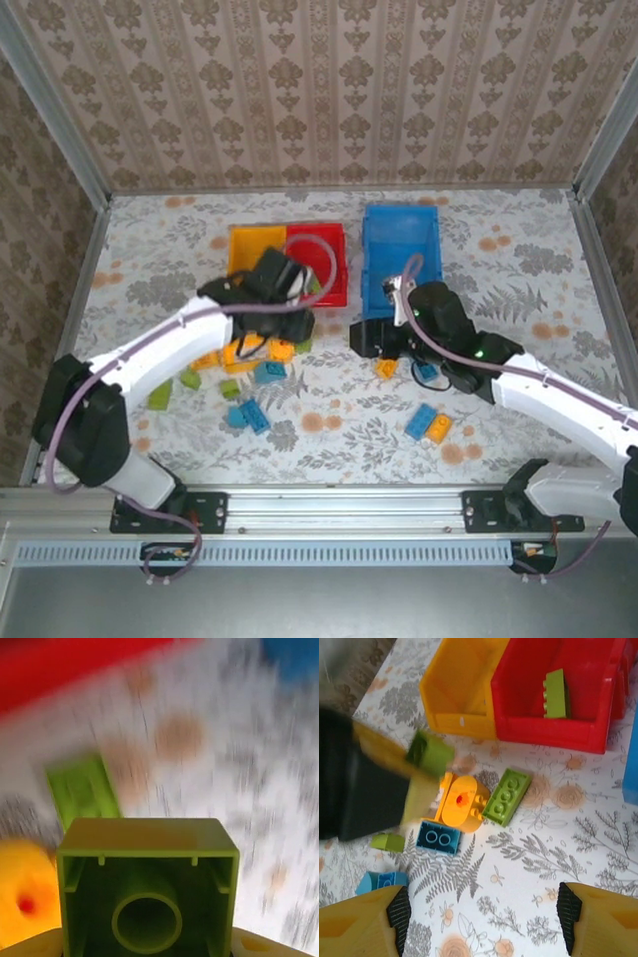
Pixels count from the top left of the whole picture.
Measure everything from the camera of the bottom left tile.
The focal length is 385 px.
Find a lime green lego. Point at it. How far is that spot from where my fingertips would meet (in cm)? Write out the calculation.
Where the fingertips would meet: at (144, 949), depth ≈ 9.4 cm
Lime green lego: at (147, 867), depth ≈ 7.3 cm
Ahead = object depth − fingertip depth = 7.3 − 9.4 = -2.1 cm
Right of the fingertips ≈ 0.0 cm
Down from the fingertips ≈ -2.3 cm
Total distance = √(ahead² + right² + down²) = √((-2.1)² + 0.0² + (-2.3)²) = 3.1 cm
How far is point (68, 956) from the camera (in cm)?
6.8
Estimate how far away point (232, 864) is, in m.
0.07
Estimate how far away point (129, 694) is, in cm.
21.3
